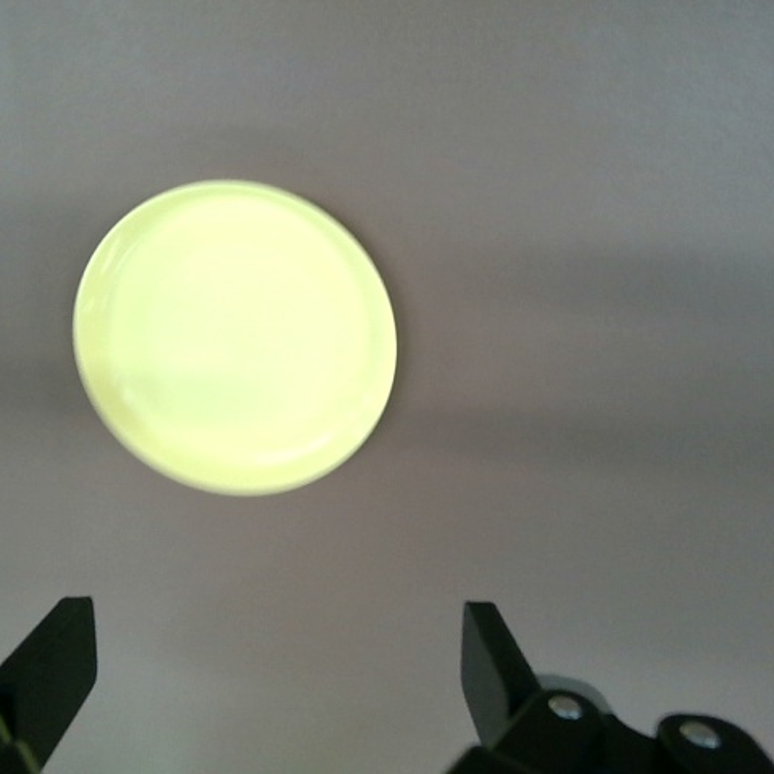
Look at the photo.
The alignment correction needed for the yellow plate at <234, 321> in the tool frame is 2 inches to the left and 3 inches up.
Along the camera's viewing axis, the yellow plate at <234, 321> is 14 inches out.
